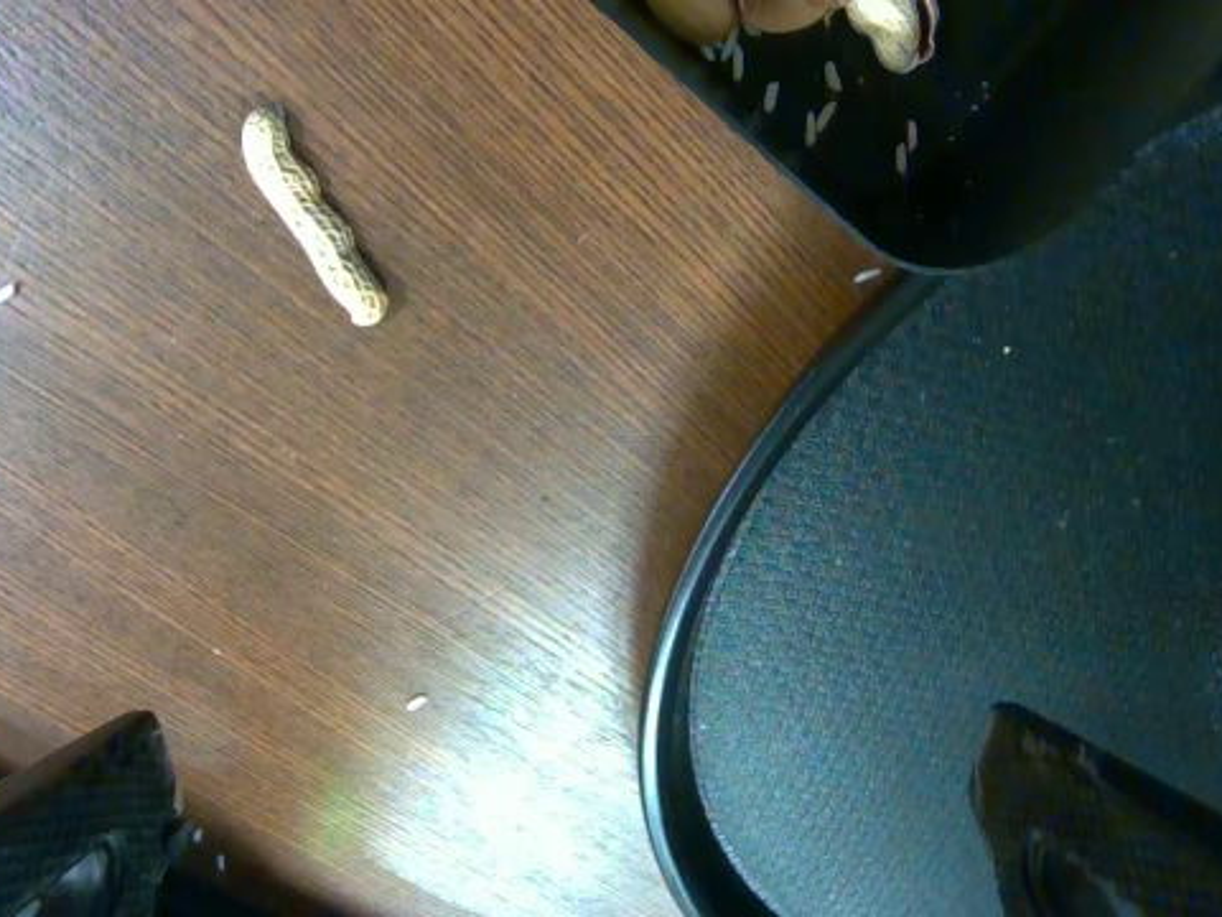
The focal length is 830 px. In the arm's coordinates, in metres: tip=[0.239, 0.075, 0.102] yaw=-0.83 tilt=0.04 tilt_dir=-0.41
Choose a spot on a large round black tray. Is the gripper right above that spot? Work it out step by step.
Large round black tray: at (1088, 510)
Spot straight below the gripper: (561, 396)
Error right in the picture ≈ 0.137 m
Error up in the picture ≈ -0.031 m
Picture right, in the arm's axes = (cos(yaw), sin(yaw)) = (cos(-0.83), sin(-0.83)) = (0.675, -0.738)
Picture up, in the arm's axes = (-sin(yaw), cos(yaw)) = (0.738, 0.675)
Move = error right * picture right + error up * picture up = 0.137 * (0.675, -0.738) + (-0.031) * (0.738, 0.675) = (0.070, -0.122) m
New position = tip + move = (0.239, 0.075) + (0.070, -0.122) = (0.309, -0.047) m
Distance to move = sqrt(0.070^2 + (-0.122)^2) = 0.141 m
Lined up (within 0.02 m)? 0.141 >= 0.02, so no
